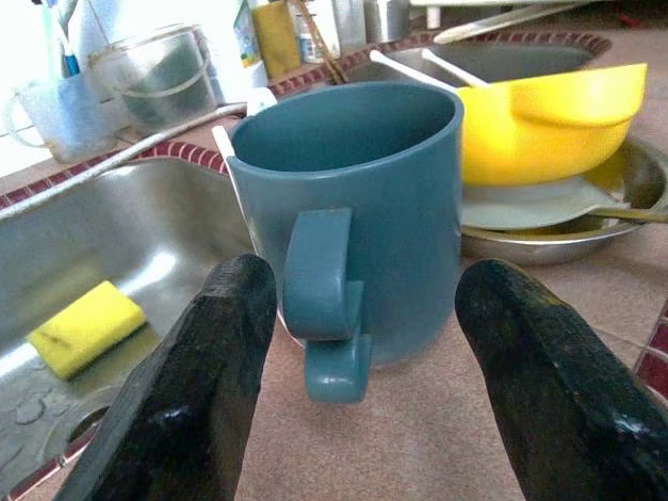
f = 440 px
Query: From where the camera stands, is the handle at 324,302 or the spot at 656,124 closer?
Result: handle at 324,302
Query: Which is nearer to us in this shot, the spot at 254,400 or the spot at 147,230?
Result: spot at 254,400
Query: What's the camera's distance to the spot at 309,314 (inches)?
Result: 4.3
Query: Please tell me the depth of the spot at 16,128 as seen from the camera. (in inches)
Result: 18.0
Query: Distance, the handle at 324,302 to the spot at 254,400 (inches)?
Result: 1.3
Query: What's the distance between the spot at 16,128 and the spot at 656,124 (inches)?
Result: 23.5
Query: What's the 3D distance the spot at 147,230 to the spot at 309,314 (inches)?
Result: 17.1
